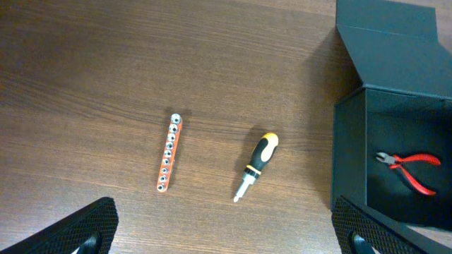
**Question:** Report fingertip-to-pliers range. Use centimeters. Round it. Tell me briefly.
**Answer:** Measured from the fingertips, the pliers are 40 cm away.

**Question:** Based on this wrist cam shot, is the screwdriver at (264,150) left of where the TCP is now?
**Answer:** no

**Question:** How far past the fingertips, in the pointing direction, is the screwdriver? Use centimeters. Round it. Answer in a sentence.
**Answer:** To be level with the screwdriver, the gripper must still advance 23 cm.

